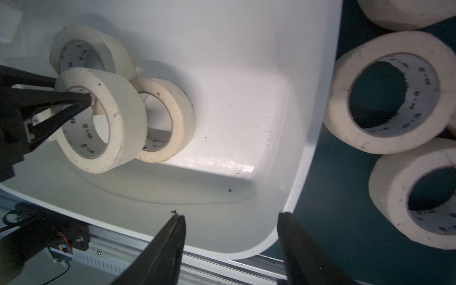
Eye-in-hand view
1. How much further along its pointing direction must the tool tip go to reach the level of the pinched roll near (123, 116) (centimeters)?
In the gripper's forward direction, the gap from the tips to the pinched roll near (123, 116) measures 10.7 cm.
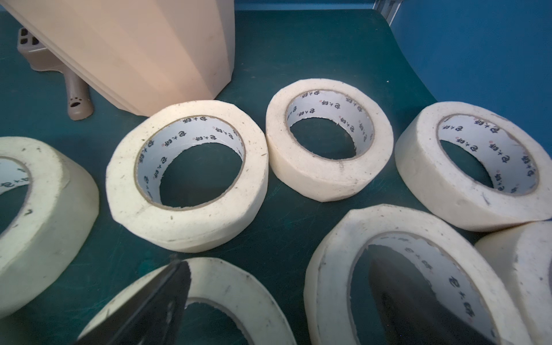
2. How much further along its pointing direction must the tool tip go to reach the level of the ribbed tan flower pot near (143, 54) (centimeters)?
In the gripper's forward direction, the gap from the tips to the ribbed tan flower pot near (143, 54) measures 10.8 cm.
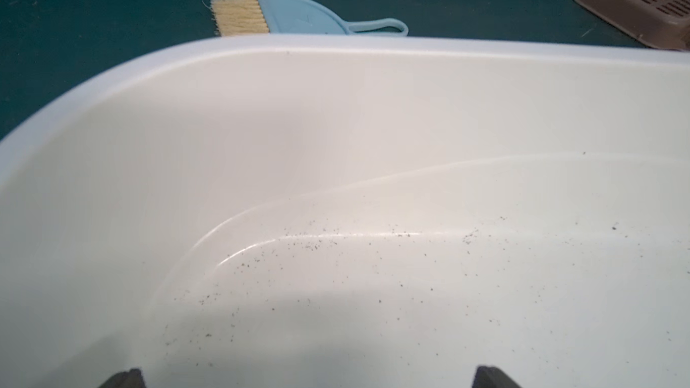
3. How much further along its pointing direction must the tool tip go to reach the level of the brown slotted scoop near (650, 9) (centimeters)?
In the gripper's forward direction, the gap from the tips to the brown slotted scoop near (650, 9) measures 26.0 cm.
